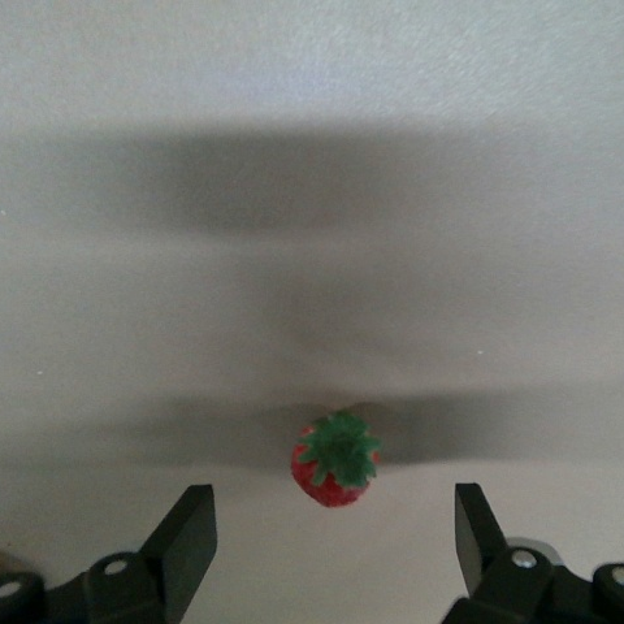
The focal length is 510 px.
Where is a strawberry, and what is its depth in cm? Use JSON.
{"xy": [334, 458], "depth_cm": 18.0}
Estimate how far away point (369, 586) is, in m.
0.227
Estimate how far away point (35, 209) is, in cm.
16.5
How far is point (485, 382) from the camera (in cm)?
18.9
